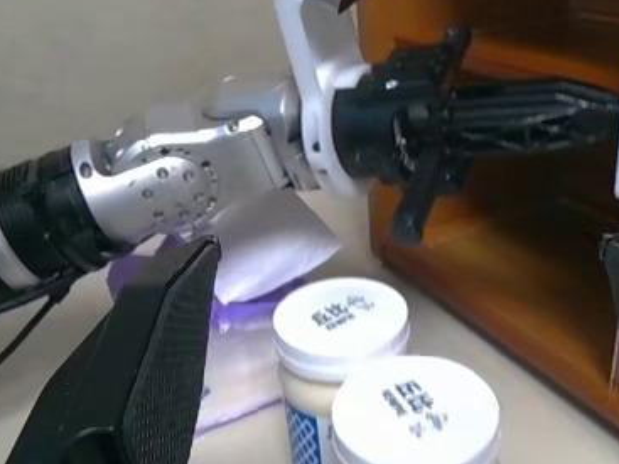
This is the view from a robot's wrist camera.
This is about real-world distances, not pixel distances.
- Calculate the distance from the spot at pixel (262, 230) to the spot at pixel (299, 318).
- 100 mm
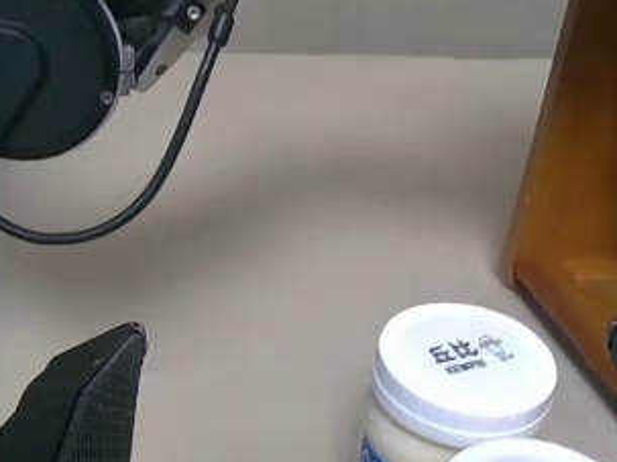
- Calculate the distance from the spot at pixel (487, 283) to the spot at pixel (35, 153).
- 256 mm
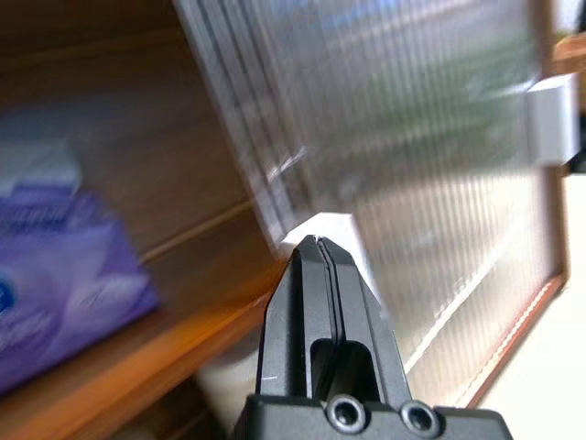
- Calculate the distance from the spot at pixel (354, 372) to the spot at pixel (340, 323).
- 10 mm
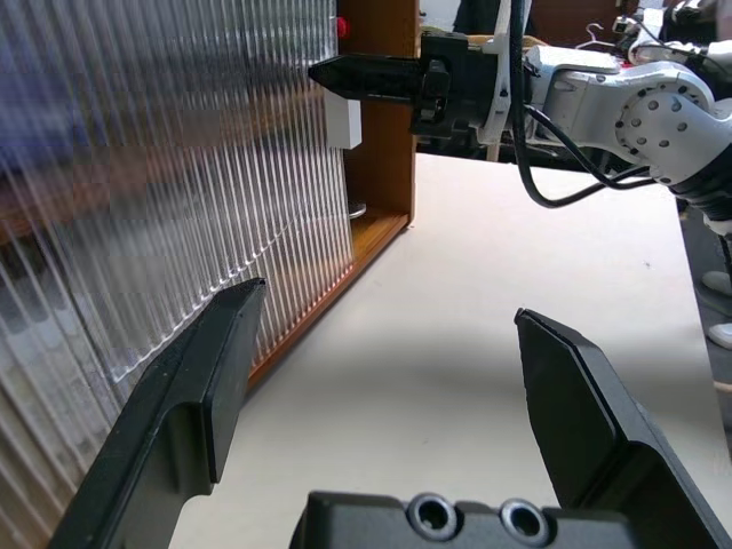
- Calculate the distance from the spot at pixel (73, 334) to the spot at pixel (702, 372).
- 363 mm
